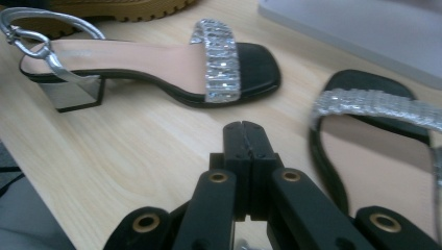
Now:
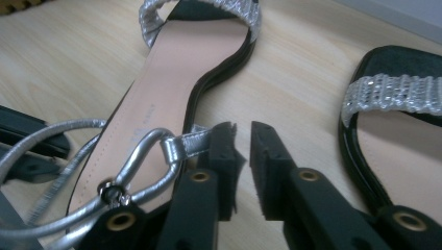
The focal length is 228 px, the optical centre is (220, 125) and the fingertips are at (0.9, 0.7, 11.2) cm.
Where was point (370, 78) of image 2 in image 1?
[330, 92]
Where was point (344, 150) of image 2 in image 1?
[312, 149]
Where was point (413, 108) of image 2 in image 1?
[358, 112]
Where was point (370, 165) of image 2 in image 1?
[333, 161]
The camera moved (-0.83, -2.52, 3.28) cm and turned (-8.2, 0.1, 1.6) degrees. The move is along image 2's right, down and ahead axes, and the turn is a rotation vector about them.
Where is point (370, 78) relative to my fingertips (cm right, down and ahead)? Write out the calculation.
In image 1: (330, 92)
Lens distortion: small
Without the rotation = (330, 92) rotated by (8.2, -0.1, -1.6) degrees = (332, 55)
Disparity in x = 332 - 370 = -38 px
Pixels from centre = 332 - 220 = 112 px
Depth = (focal length · move right - pixels from centre · move ahead) / disparity = (228 · (-0.83) - 112 · 3.28) / (-38) = (-189.24 - 367.36) / (-38) = -556.6 / (-38) = 14.6 cm
Right of the camera = (x - centre x) · depth / focal length = (370 - 220) · 14.6 / 228 = 9.6 cm
Down from the camera = (y - centre y) · depth / focal length = (78 - 125) · 14.6 / 228 = -3.0 cm
Offset = (right, down, depth) - fingertips = (9.6, -3.0, 14.6) - (0.9, 0.7, 11.2) = (8.7, -3.7, 3.4) cm
Would the fingertips close on that exact spot? no
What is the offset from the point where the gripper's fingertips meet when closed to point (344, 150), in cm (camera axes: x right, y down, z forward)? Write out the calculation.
In image 1: (312, 149)
Lens distortion: small
Without the rotation = (312, 149) rotated by (8.2, -0.1, -1.6) degrees = (311, 114)
Disparity in y = 114 - 150 = -36 px
Pixels from centre = 114 - 125 = -11 px
Depth = (focal length · move down - pixels from centre · move ahead) / disparity = (228 · (-2.52) - (-11) · 3.28) / (-36) = (-574.56 - (-36.08)) / (-36) = -538.48 / (-36) = 15.0 cm
Right of the camera = (x - centre x) · depth / focal length = (344 - 220) · 15.0 / 228 = 8.2 cm
Down from the camera = (y - centre y) · depth / focal length = (150 - 125) · 15.0 / 228 = 1.6 cm
Offset = (right, down, depth) - fingertips = (8.2, 1.6, 15.0) - (0.9, 0.7, 11.2) = (7.3, 0.9, 3.8) cm
Would the fingertips close on that exact spot? no
